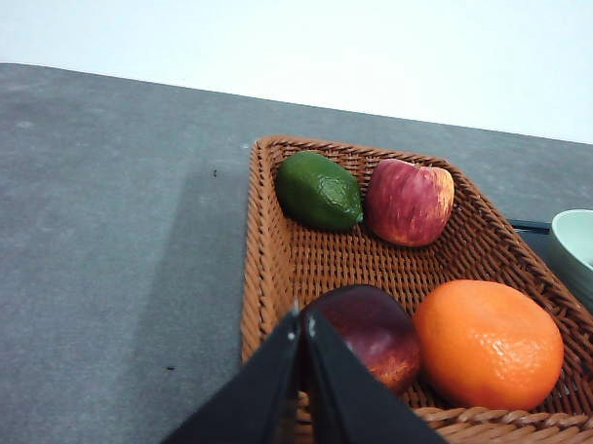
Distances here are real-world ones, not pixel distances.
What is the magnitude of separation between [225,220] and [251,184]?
7.6cm

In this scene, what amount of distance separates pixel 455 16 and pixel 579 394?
59.8 centimetres

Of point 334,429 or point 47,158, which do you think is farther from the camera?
point 47,158

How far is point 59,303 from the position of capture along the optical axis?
11.03 inches

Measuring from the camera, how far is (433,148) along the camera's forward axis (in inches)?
25.51

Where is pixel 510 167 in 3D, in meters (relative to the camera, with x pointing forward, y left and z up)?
(0.630, -0.307, 0.078)

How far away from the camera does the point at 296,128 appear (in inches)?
24.63

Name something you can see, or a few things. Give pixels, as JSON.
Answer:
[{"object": "brown wicker basket", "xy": [276, 277]}]

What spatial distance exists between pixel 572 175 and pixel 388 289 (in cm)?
47.7

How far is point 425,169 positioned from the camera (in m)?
0.35

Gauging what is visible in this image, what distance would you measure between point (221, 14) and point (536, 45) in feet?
1.61

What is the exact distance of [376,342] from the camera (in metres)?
0.20

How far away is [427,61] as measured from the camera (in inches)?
27.47

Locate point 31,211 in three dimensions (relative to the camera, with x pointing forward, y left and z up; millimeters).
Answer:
(356, 208, 8)

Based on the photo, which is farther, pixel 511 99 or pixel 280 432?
pixel 511 99

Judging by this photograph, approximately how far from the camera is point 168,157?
48.0 cm

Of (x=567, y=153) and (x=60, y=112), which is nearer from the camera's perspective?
(x=60, y=112)

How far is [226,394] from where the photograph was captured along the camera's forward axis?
0.273ft
